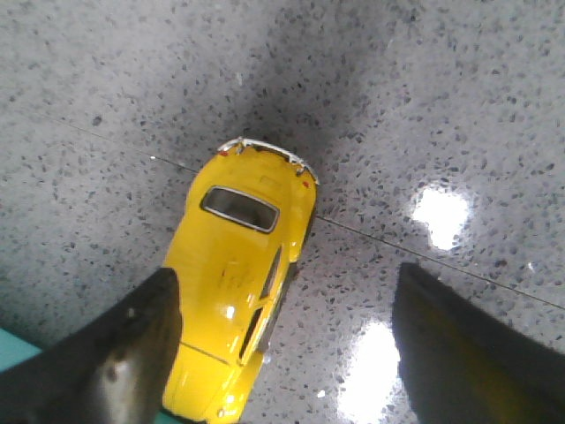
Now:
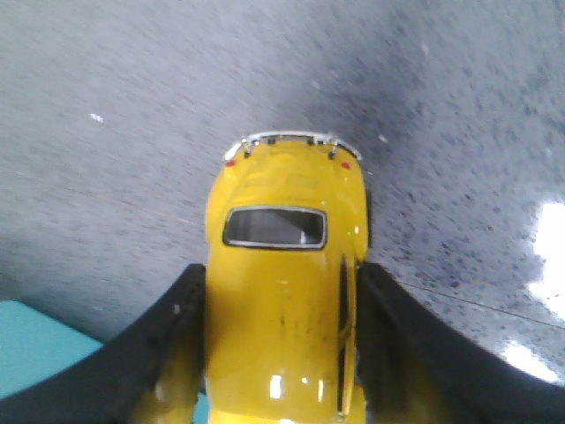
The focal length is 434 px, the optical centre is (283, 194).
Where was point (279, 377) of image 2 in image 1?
moved
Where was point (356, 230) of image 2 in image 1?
moved
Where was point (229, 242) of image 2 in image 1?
moved
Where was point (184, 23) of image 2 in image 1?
out of view
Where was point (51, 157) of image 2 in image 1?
out of view
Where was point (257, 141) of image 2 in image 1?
moved
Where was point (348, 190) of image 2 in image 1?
moved
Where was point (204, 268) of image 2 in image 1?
on the gripper
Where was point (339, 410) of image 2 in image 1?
moved
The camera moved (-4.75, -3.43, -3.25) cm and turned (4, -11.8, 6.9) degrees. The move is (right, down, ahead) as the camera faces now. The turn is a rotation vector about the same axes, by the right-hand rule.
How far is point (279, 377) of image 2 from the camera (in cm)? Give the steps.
In image 1: it moved, so can't triangulate
Depth by eye ≈ 9.8 cm
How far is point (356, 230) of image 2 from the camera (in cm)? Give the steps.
In image 1: it moved, so can't triangulate
Depth by eye ≈ 11.5 cm
